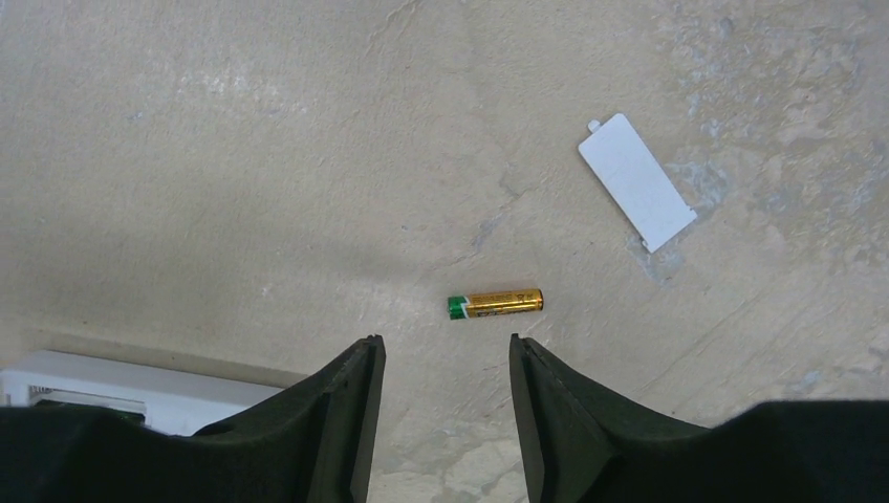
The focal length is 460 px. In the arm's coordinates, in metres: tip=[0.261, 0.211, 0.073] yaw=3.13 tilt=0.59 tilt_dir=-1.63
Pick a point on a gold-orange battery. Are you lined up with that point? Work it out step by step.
Gold-orange battery: at (495, 303)
Where the gripper would land: (443, 284)
Gap right in the picture ≈ 0.023 m
Gap up in the picture ≈ -0.007 m
Picture right, in the arm's axes = (cos(yaw), sin(yaw)) = (cos(3.13), sin(3.13)) = (-1.000, 0.012)
Picture up, in the arm's axes = (-sin(yaw), cos(yaw)) = (-0.012, -1.000)
Move = gap right · picture right + gap up · picture up = 0.023 · (-1.000, 0.012) + (-0.007) · (-0.012, -1.000) = (-0.023, 0.007) m
Goal = tip + move = (0.261, 0.211) + (-0.023, 0.007) = (0.238, 0.218) m
Distance to move = √((-0.023)² + 0.007²) = 0.024 m
Lined up (within 0.02 m)? 0.024 ≥ 0.02, so no
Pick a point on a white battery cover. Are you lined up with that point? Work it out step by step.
White battery cover: at (637, 182)
Where the gripper would land: (443, 284)
Gap right in the picture ≈ 0.085 m
Gap up in the picture ≈ 0.046 m
Picture right, in the arm's axes = (cos(yaw), sin(yaw)) = (cos(3.13), sin(3.13)) = (-1.000, 0.012)
Picture up, in the arm's axes = (-sin(yaw), cos(yaw)) = (-0.012, -1.000)
Move = gap right · picture right + gap up · picture up = 0.085 · (-1.000, 0.012) + 0.046 · (-0.012, -1.000) = (-0.086, -0.045) m
Goal = tip + move = (0.261, 0.211) + (-0.086, -0.045) = (0.175, 0.166) m
Distance to move = √((-0.086)² + (-0.045)²) = 0.097 m
Lined up (within 0.02 m)? 0.097 ≥ 0.02, so no
